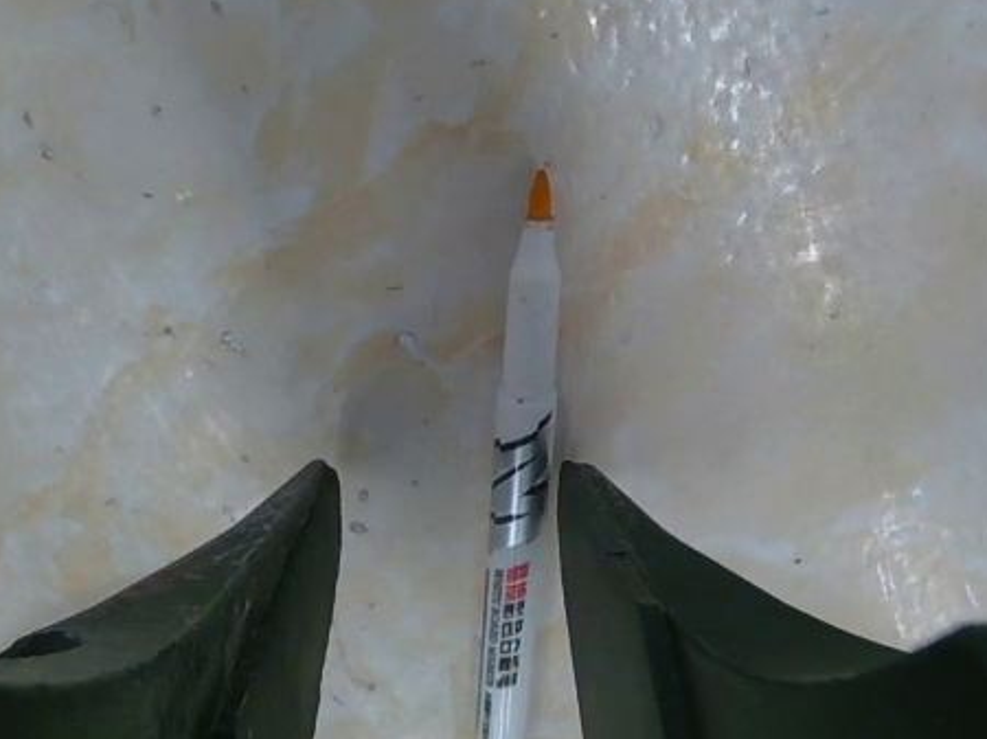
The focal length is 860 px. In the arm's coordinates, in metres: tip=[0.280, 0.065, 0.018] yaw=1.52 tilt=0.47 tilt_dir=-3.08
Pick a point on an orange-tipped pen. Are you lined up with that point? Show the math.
Orange-tipped pen: pixel (525, 468)
Spot straight below the gripper: (454, 463)
Error right in the image ≈ 0.012 m
Error up in the image ≈ 0.004 m
Image right, in the arm's axes = (cos(yaw), sin(yaw)) = (cos(1.52), sin(1.52)) = (0.051, 0.999)
Image up, in the arm's axes = (-sin(yaw), cos(yaw)) = (-0.999, 0.051)
Move = error right × image right + error up × image up = 0.012 × (0.051, 0.999) + 0.004 × (-0.999, 0.051) = (-0.003, 0.012) m
New position = tip + move = (0.280, 0.065) + (-0.003, 0.012) = (0.277, 0.077) m
Distance to move = √((-0.003)² + 0.012²) = 0.012 m
Lined up (within 0.02 m)? 0.012 < 0.02, so yes
